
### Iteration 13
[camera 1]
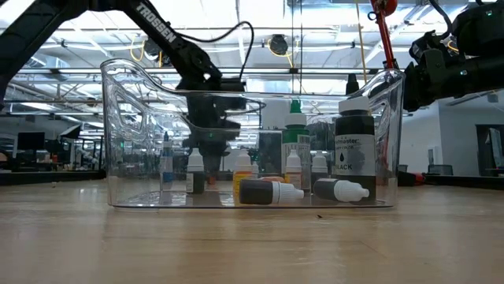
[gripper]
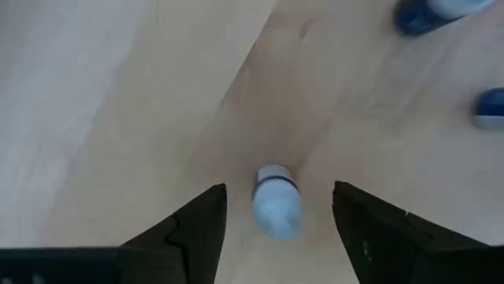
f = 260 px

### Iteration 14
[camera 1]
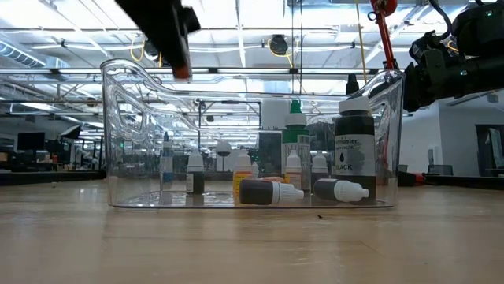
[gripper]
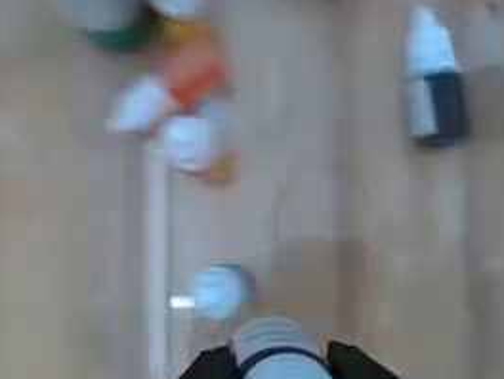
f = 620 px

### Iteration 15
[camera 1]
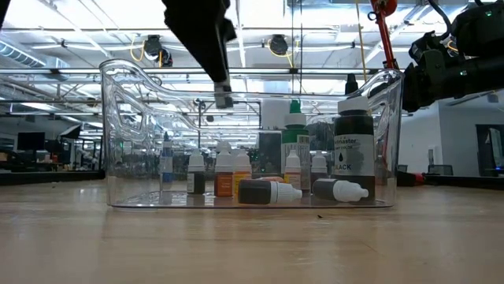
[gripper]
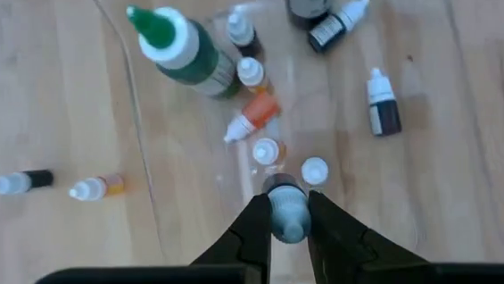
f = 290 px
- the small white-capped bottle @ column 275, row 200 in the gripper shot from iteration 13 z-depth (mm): 86
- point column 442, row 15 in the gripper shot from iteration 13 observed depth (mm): 87
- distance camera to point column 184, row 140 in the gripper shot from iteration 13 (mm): 117
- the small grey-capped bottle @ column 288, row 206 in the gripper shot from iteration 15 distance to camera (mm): 89
